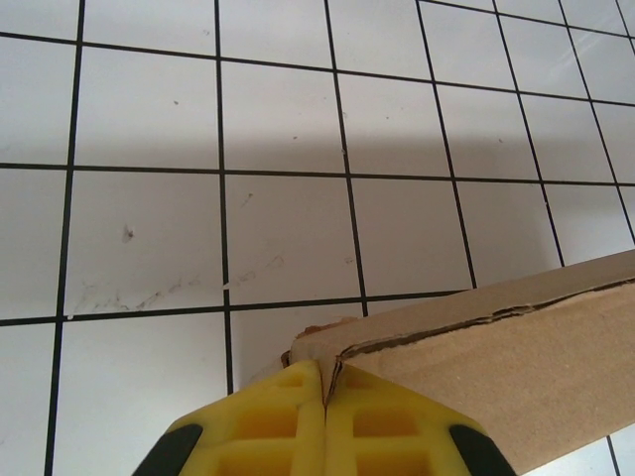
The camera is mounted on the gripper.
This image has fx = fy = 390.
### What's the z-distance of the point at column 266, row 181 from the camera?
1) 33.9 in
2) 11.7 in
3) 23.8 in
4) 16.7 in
2) 11.7 in

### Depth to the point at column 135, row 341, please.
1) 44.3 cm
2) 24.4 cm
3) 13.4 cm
2) 24.4 cm

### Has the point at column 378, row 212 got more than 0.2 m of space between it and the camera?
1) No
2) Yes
2) Yes

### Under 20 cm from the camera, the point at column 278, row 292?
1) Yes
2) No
2) No

